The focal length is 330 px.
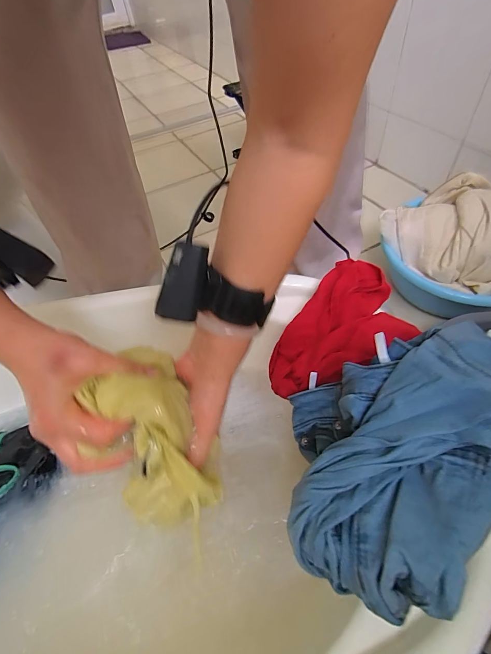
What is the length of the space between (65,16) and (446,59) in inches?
32.21

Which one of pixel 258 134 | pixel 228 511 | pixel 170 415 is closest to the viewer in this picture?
pixel 258 134

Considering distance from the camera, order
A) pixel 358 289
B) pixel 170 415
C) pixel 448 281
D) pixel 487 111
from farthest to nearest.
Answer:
pixel 487 111 → pixel 448 281 → pixel 358 289 → pixel 170 415

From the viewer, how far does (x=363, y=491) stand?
23.7 centimetres

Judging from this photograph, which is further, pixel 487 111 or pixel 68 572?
pixel 487 111

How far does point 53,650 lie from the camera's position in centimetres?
36.7

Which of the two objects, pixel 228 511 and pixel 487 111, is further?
pixel 487 111

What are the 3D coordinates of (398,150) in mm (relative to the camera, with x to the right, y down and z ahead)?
(457, -522, 915)

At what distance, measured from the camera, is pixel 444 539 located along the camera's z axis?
0.201 meters

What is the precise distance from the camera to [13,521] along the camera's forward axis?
17.24 inches

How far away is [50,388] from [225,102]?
5.003 ft

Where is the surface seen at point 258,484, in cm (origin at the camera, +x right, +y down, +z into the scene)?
(2.0, 20.9, 44.2)

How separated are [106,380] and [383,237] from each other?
0.573m

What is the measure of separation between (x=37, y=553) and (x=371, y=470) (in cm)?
42.1

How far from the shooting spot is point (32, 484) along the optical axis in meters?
0.461

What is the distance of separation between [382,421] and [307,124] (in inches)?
8.57

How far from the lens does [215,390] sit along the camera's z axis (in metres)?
0.317

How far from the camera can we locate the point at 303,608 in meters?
0.358

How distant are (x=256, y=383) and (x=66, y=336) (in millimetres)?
297

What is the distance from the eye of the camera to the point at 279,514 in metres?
0.418

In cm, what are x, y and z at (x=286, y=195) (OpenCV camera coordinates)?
(3.3, -10.1, 24.5)

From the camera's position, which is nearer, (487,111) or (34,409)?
(34,409)

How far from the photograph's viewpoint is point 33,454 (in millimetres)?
480
